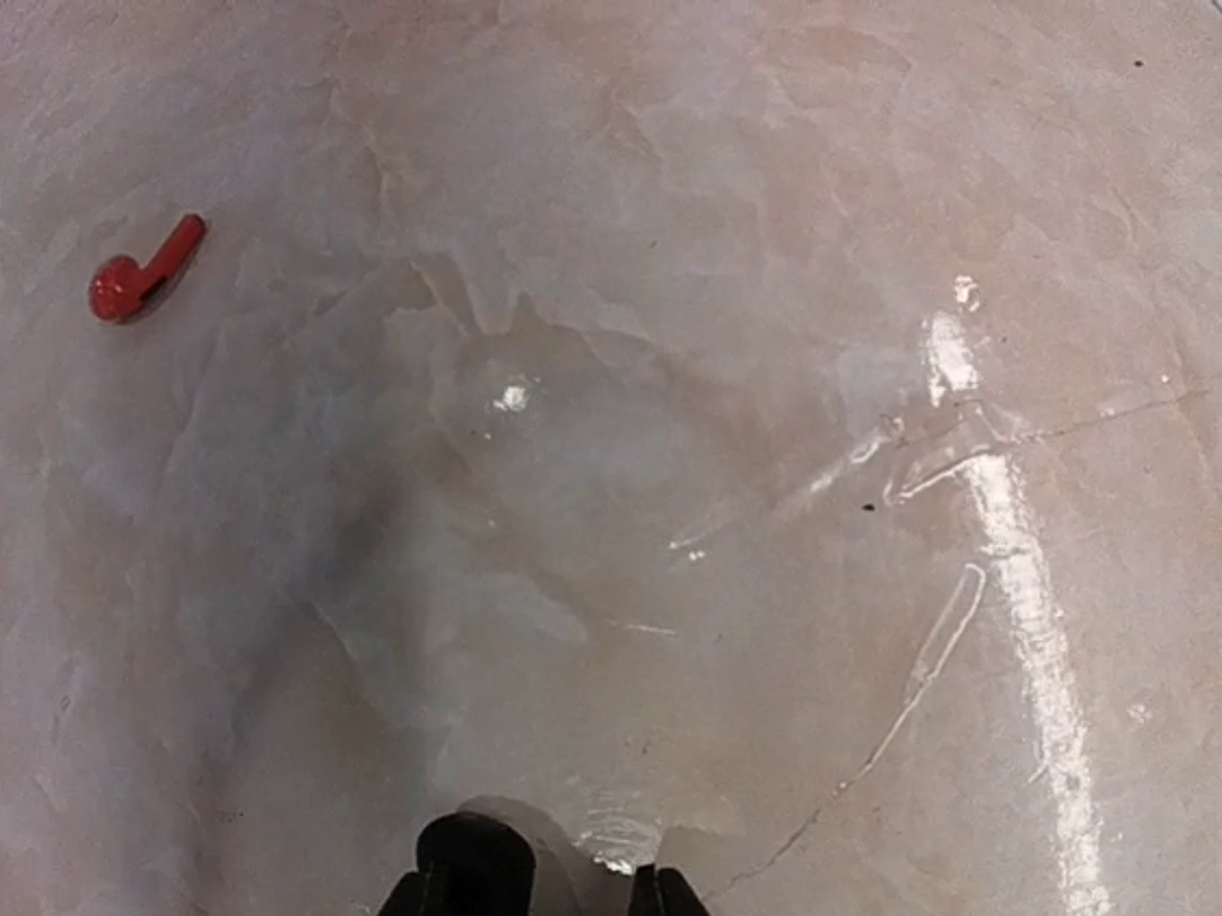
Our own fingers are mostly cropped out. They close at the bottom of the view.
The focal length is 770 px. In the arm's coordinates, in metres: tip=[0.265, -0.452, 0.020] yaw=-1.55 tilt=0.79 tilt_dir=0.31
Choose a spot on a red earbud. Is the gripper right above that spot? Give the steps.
Red earbud: at (124, 287)
Going straight down, the gripper lands at: (562, 885)
Offset right in the image ~ -0.095 m
Offset up in the image ~ 0.117 m
Image right, in the arm's axes = (cos(yaw), sin(yaw)) = (cos(-1.55), sin(-1.55)) = (0.021, -1.000)
Image up, in the arm's axes = (-sin(yaw), cos(yaw)) = (1.000, 0.021)
Move = offset right * image right + offset up * image up = -0.095 * (0.021, -1.000) + 0.117 * (1.000, 0.021) = (0.115, 0.097) m
New position = tip + move = (0.265, -0.452) + (0.115, 0.097) = (0.380, -0.355) m
Length of the move = sqrt(0.115**2 + 0.097**2) = 0.150 m
Lined up (within 0.02 m)? 0.150 >= 0.02, so no
